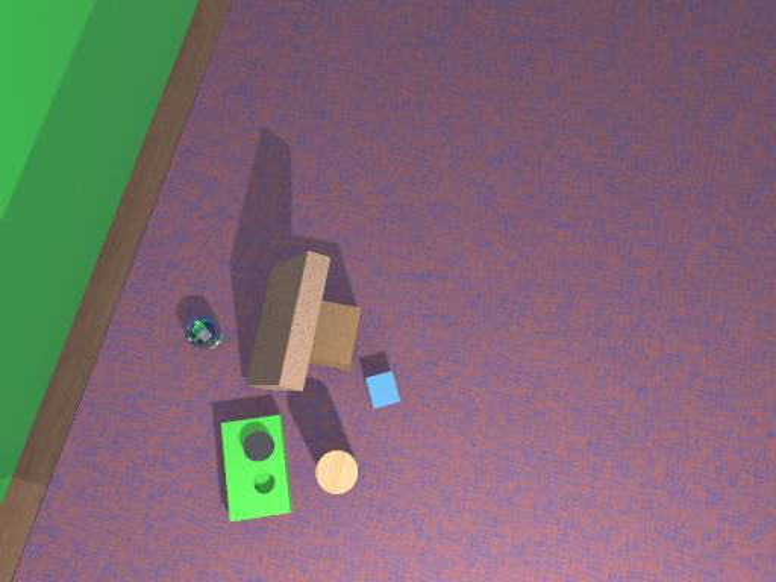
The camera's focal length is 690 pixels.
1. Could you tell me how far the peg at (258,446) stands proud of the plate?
around 1.0 cm
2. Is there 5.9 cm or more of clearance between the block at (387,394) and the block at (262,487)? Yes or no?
yes
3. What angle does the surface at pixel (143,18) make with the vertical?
around 0 degrees
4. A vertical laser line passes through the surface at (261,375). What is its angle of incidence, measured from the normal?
around 65 degrees
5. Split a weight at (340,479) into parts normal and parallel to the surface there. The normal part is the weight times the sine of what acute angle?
around 90 degrees
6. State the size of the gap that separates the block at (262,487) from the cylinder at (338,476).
around 3.2 cm
